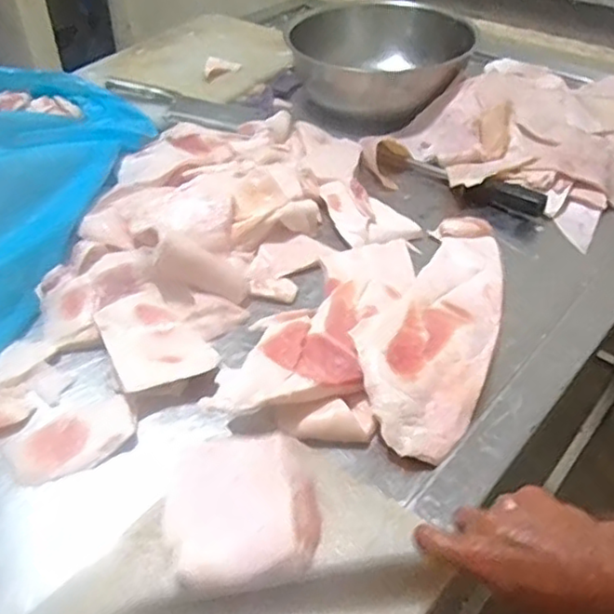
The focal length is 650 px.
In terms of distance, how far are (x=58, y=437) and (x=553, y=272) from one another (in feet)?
1.990

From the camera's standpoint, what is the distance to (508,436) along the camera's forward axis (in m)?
0.616

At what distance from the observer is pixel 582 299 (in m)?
0.774

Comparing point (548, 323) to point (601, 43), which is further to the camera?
point (601, 43)

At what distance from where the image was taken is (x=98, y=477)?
61.6cm

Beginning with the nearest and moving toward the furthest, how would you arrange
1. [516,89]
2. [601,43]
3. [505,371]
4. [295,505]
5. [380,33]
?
[295,505] < [505,371] < [516,89] < [380,33] < [601,43]

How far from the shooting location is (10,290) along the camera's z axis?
2.444 ft

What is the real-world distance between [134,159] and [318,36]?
0.503 meters

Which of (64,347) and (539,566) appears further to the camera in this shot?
(64,347)

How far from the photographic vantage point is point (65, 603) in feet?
1.688

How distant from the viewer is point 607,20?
5.255ft

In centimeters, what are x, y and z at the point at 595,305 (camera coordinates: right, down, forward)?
(33.8, -0.2, 76.5)

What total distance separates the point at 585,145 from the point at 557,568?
28.58 inches

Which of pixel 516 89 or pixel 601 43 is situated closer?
pixel 516 89

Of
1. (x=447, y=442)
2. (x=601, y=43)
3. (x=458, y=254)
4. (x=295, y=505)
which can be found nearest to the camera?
(x=295, y=505)

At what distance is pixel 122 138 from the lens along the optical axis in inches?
37.13

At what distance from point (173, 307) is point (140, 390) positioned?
12.2 cm

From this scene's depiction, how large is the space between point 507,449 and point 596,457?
1.100 metres

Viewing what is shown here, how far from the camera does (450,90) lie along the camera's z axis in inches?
42.51

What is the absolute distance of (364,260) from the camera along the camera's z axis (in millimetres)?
826

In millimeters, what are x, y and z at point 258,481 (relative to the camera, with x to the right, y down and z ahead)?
(-42, 150, 564)

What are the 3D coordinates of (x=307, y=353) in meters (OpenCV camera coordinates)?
(0.000, 0.047, 0.664)

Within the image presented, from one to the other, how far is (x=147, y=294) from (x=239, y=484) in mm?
277
